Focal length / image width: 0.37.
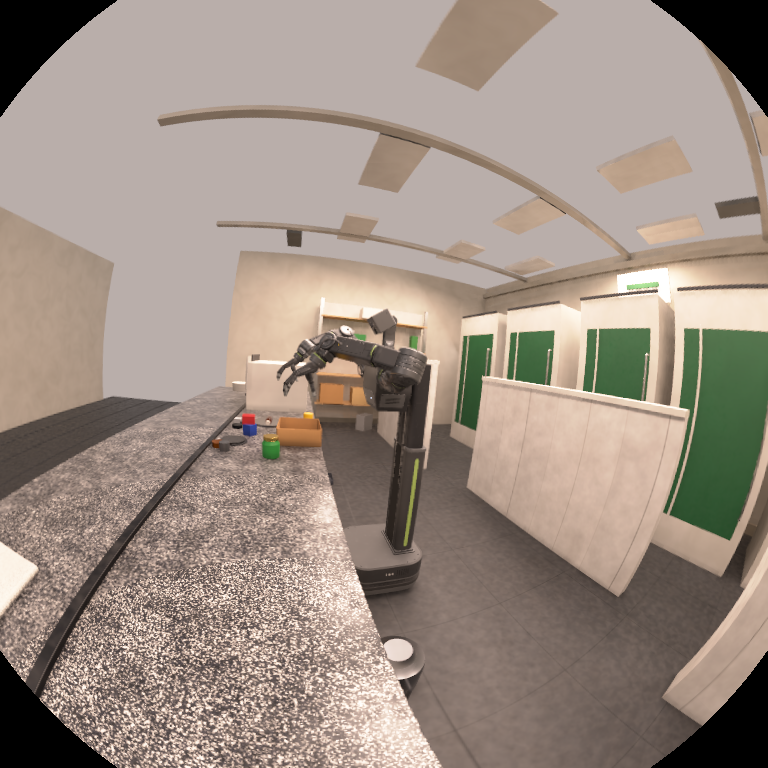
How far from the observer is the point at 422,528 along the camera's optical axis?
2.034 m

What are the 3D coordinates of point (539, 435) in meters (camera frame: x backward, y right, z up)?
(-1.969, 1.229, -0.407)

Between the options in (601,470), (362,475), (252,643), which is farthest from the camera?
(362,475)

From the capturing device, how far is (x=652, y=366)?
1.661 m

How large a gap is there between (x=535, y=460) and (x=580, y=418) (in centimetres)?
54.8

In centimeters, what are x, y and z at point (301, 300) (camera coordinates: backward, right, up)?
(-496.9, -154.6, 156.5)

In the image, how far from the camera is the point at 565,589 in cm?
118.1

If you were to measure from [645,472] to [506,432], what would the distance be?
1354 millimetres

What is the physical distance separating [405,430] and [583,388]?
226.6 centimetres

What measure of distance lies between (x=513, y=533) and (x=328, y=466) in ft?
7.025

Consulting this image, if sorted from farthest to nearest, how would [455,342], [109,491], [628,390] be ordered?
[455,342] → [628,390] → [109,491]

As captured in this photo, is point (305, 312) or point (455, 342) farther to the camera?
point (455, 342)

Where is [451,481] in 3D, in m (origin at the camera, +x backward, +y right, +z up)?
(-3.012, 0.768, -1.109)

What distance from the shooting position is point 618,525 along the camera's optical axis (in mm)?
1156

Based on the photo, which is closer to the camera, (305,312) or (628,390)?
(628,390)

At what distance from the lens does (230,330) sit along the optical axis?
463.9cm

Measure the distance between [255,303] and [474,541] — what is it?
16.423 feet

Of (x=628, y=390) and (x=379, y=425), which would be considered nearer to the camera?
(x=628, y=390)

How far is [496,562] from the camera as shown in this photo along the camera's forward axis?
157.0cm

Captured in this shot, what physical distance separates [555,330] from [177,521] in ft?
11.681

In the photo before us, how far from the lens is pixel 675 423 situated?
918 millimetres

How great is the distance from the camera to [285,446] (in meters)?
1.146

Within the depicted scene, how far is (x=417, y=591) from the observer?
1.321 m
